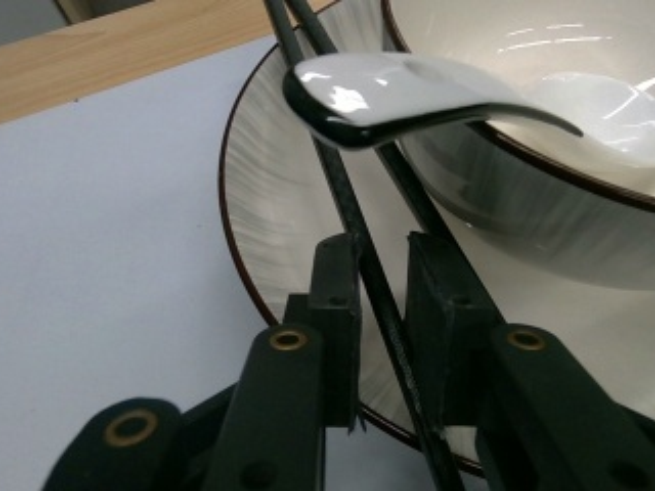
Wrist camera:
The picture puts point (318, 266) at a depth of 8 cm.
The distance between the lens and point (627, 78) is 13 cm.
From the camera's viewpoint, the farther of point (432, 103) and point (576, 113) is point (576, 113).
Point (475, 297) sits 7 cm from the camera.
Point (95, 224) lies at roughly 16 cm from the camera.
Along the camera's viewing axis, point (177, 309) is 14 cm out.
